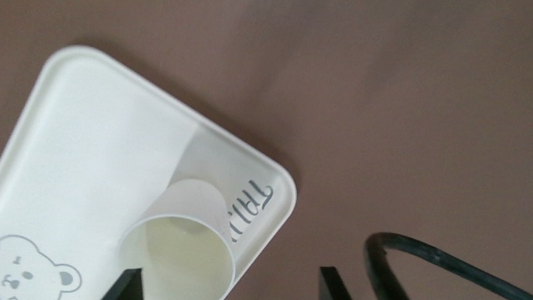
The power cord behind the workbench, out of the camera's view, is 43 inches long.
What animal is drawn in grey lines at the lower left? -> A bear
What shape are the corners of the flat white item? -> Rounded
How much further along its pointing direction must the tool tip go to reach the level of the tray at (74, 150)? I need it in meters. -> 0.121 m.
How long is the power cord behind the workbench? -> The power cord behind the workbench is 43 inches long.
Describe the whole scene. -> A white tray with rounded corners, a bear drawing and some lettering sits on a brown surface, with a white cup on it. A black cable or bent rod curves in from the lower right. Dark gripper tips show at the bottom edge.
